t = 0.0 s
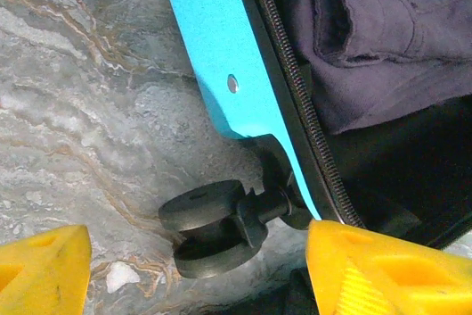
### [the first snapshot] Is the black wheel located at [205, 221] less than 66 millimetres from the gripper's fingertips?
No.

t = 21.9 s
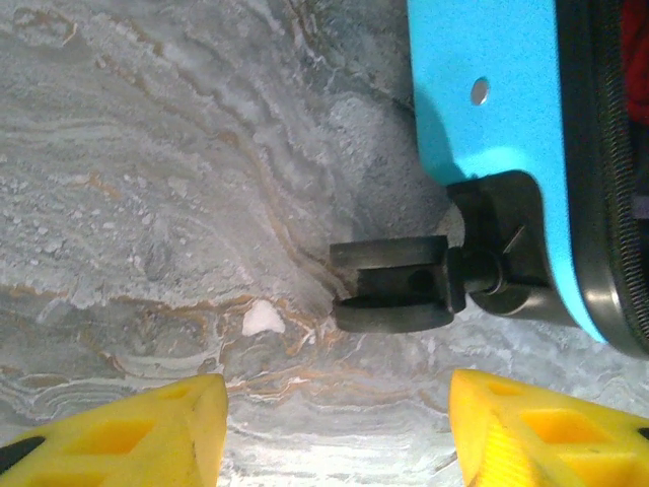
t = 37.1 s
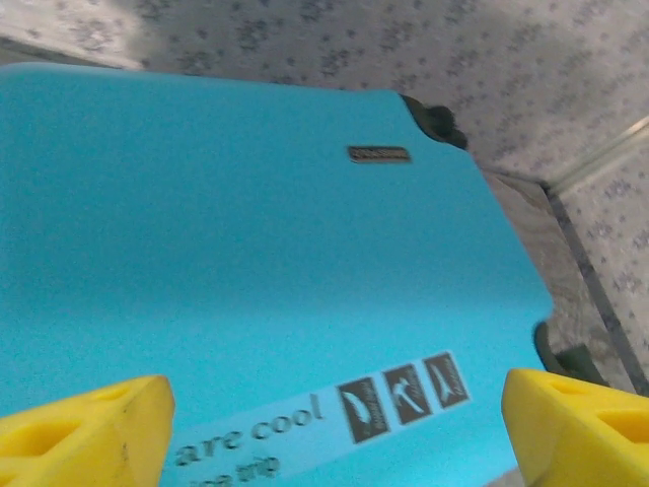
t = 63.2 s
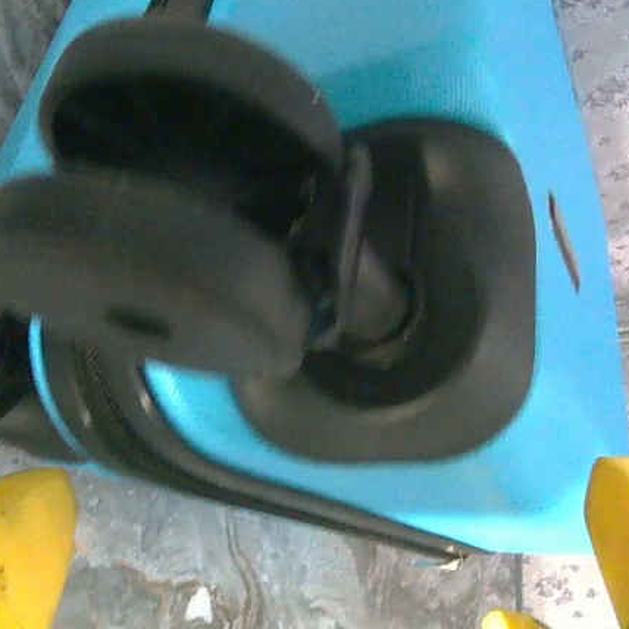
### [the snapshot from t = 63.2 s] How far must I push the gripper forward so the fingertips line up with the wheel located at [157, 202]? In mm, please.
The wheel located at [157, 202] is 15 millimetres ahead.

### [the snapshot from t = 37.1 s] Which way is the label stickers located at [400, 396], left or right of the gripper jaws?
Hmm, right.

